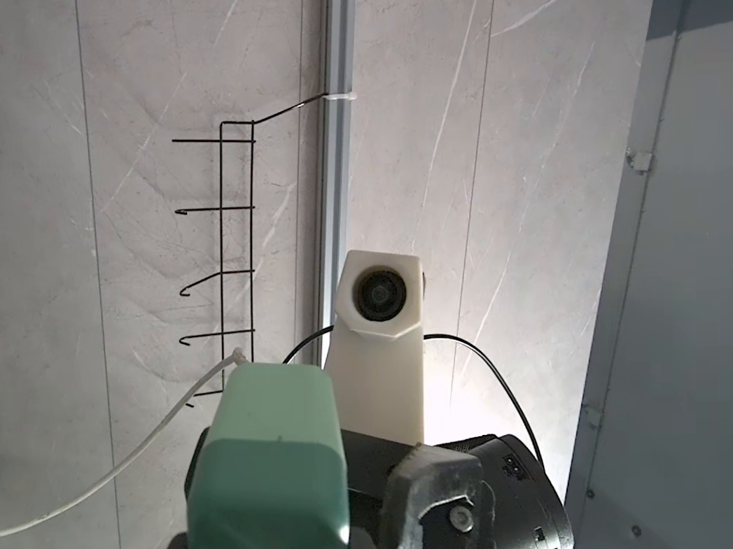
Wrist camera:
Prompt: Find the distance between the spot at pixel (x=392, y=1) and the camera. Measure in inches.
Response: About 23.8 inches.

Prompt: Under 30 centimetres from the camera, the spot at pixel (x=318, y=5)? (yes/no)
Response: No.

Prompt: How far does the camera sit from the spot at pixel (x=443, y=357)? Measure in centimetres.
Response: About 74.5 centimetres.

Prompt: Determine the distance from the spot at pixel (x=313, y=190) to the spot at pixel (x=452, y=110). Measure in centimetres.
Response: About 21.0 centimetres.

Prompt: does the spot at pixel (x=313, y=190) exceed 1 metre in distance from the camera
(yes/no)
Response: No.

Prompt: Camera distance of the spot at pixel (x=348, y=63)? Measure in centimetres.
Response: About 57.3 centimetres.

